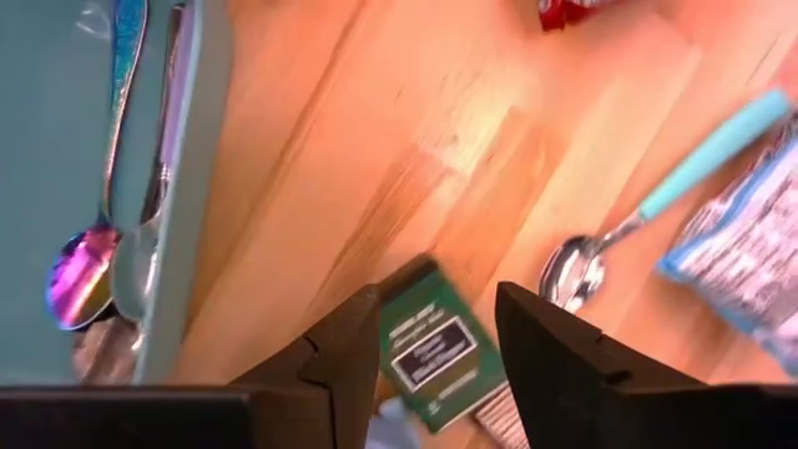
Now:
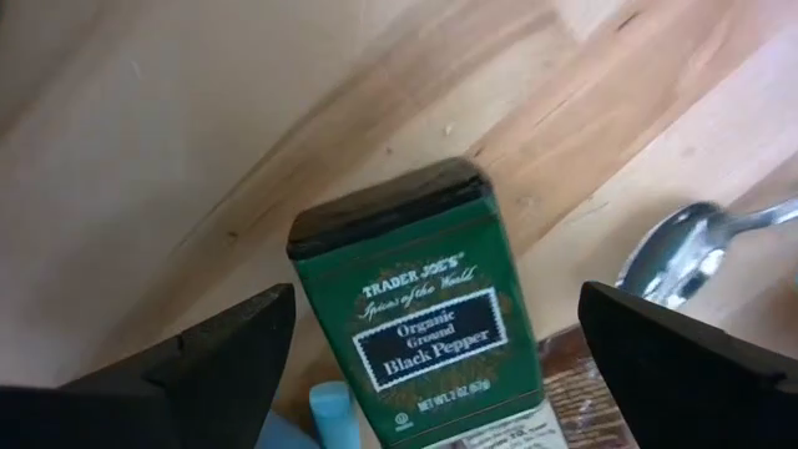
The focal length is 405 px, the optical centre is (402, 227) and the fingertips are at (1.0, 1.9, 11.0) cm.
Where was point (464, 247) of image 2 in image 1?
[434, 298]
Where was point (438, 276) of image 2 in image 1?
[426, 317]
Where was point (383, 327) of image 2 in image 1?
[406, 352]
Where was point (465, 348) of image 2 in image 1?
[454, 354]
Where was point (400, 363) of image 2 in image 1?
[421, 372]
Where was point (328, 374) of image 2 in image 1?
[386, 394]
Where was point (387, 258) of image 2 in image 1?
[397, 314]
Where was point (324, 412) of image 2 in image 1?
[390, 417]
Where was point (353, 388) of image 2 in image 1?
[400, 395]
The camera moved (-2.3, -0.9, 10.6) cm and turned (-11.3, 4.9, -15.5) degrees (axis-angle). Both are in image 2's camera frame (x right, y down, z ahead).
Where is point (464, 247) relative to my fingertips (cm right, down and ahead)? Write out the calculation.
Match in image 1: (434, 298)
Lens distortion: small
With the camera's turn undone = (434, 298) rotated by (11.3, -4.9, 15.5) degrees = (390, 219)
Shift in x = 390 - 464 = -74 px
Pixels from centre = 390 - 402 = -12 px
Depth = (focal length × move right - pixels from centre × move ahead) / shift = (405 × (-2.3) - (-12) × 10.6) / (-74) = (-931.5 - (-127.2)) / (-74) = -804.3 / (-74) = 10.9 cm
Right of the camera = (x - centre x) × depth / focal length = (464 - 402) × 10.9 / 405 = 1.7 cm
Down from the camera = (y - centre y) × depth / focal length = (247 - 227) × 10.9 / 405 = 0.5 cm
From the fingertips = (right, down, depth) - fingertips = (1.7, 0.5, 10.9) - (1.0, 1.9, 11.0) = (0.7, -1.4, -0.1) cm
Between the fingers? maybe
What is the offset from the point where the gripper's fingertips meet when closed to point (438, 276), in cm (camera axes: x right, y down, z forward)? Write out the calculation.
Match in image 1: (426, 317)
Lens distortion: small
With the camera's turn undone = (426, 317) rotated by (11.3, -4.9, 15.5) degrees = (378, 235)
Shift in x = 378 - 438 = -60 px
Pixels from centre = 378 - 402 = -24 px
Depth = (focal length × move right - pixels from centre × move ahead) / shift = (405 × (-2.3) - (-24) × 10.6) / (-60) = (-931.5 - (-254.4)) / (-60) = -677.1 / (-60) = 11.3 cm
Right of the camera = (x - centre x) × depth / focal length = (438 - 402) × 11.3 / 405 = 1.0 cm
Down from the camera = (y - centre y) × depth / focal length = (276 - 227) × 11.3 / 405 = 1.4 cm
From the fingertips = (right, down, depth) - fingertips = (1.0, 1.4, 11.3) - (1.0, 1.9, 11.0) = (0.0, -0.5, 0.3) cm
Between the fingers? maybe
